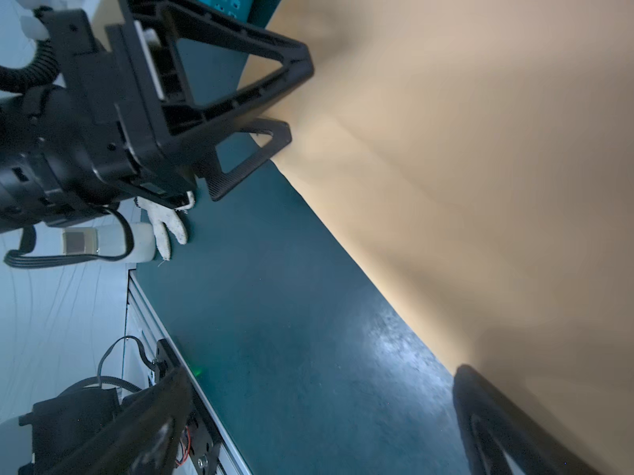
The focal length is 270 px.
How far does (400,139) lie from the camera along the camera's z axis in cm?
14.1

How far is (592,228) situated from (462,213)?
4.5 centimetres

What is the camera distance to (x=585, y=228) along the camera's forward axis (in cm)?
10.1

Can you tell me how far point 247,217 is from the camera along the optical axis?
26.6 centimetres

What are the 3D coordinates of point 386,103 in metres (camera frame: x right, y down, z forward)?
(0.038, -0.069, 0.144)

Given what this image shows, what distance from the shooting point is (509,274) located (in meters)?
0.118

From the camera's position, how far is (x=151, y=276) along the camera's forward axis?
1.589 feet

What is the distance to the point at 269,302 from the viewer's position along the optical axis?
24.6 cm

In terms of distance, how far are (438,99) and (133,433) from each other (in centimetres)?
16.2

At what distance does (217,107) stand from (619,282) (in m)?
0.172

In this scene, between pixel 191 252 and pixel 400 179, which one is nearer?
pixel 400 179

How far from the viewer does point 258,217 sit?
0.254 metres

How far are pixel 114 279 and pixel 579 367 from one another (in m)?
0.711

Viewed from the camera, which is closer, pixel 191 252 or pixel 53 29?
pixel 53 29

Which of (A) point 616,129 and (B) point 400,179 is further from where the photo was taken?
(B) point 400,179

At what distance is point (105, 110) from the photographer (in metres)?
0.109

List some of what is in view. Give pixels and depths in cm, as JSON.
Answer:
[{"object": "cream bottle", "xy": [110, 242], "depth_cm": 40.6}]

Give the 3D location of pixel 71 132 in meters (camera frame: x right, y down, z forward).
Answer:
(-0.109, -0.044, 0.118)
